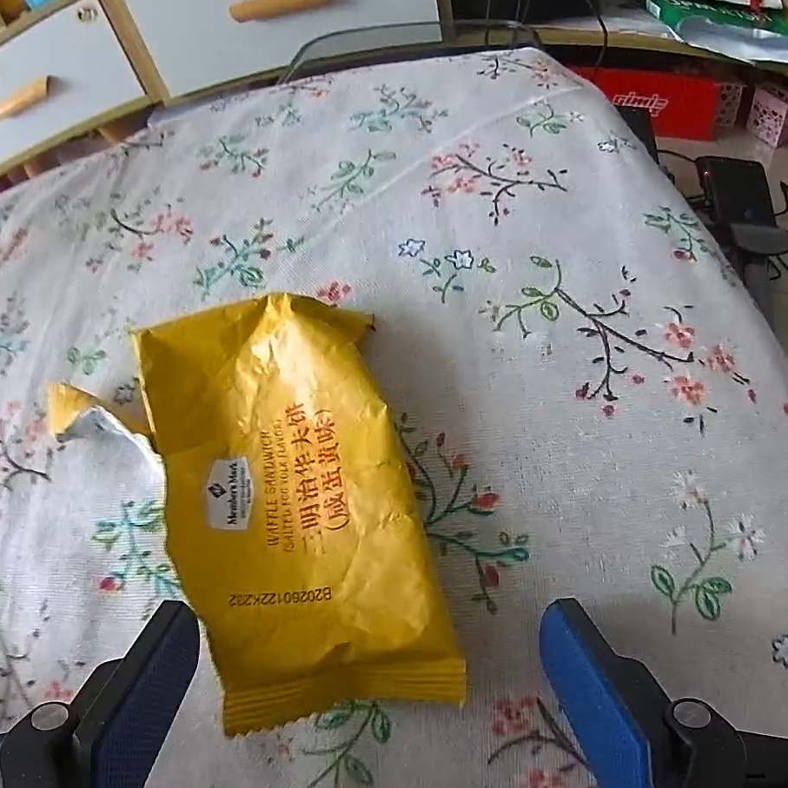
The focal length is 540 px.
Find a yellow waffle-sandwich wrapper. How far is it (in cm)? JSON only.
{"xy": [299, 499], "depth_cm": 13.2}
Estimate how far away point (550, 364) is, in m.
0.146
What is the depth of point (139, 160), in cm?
24.2
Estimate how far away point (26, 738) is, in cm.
6.2
